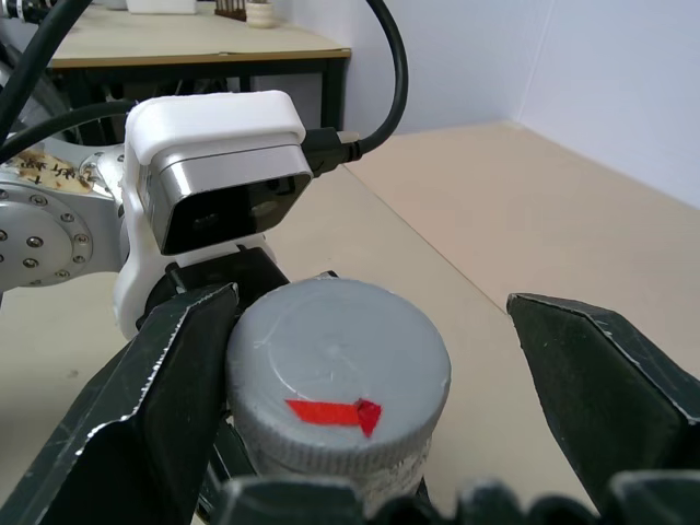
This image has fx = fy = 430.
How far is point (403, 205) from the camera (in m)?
0.514
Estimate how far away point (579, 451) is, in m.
0.076
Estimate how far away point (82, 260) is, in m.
0.205
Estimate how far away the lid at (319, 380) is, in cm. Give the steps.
Actual size ≈ 4.2 cm
Endpoints: (228, 351), (438, 418)
Apparent size = √((438 - 228)² + (418 - 351)²) = 220 px
Distance from the camera = focal length × actual size / apparent size = 430 × 4.2 / 220 = 8.2 cm
